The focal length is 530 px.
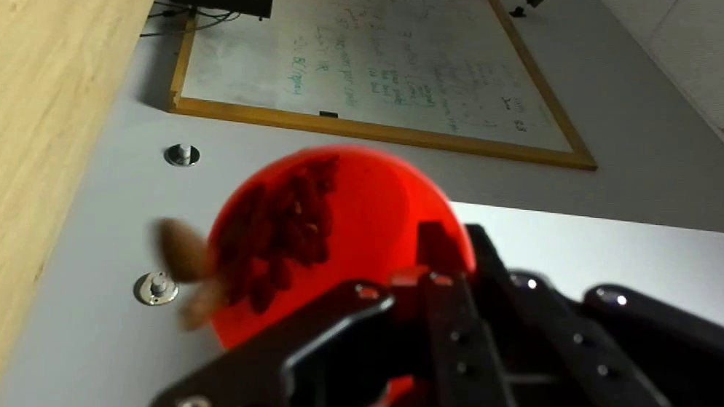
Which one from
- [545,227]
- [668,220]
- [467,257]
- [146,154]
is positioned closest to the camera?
[467,257]

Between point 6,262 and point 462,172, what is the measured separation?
1140 mm

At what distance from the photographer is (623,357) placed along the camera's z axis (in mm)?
94

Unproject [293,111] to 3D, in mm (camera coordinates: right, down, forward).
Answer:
(-187, -250, 1439)

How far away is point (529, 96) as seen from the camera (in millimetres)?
1721

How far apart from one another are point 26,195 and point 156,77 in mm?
1013

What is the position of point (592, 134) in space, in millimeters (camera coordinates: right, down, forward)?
(703, -212, 1663)

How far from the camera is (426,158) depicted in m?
1.437

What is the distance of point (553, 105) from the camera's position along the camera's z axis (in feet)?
5.613

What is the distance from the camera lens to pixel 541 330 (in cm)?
10.2

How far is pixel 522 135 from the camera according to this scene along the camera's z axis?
5.198 ft

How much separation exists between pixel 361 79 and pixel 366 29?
0.891 feet

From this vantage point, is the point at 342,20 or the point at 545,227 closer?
the point at 545,227

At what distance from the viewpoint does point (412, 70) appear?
5.497 ft

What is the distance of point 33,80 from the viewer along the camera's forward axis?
477 millimetres

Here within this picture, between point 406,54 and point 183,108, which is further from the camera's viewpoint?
point 406,54

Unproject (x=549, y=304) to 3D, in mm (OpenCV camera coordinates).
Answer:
(41, 22, 119)

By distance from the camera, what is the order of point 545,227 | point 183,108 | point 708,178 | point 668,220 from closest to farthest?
point 545,227
point 183,108
point 668,220
point 708,178

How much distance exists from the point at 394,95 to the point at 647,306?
4.907ft

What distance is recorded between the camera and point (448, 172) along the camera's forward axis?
1422 mm

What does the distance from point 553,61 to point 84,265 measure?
1.613 meters

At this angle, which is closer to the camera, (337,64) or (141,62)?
(141,62)

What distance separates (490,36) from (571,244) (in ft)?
4.014
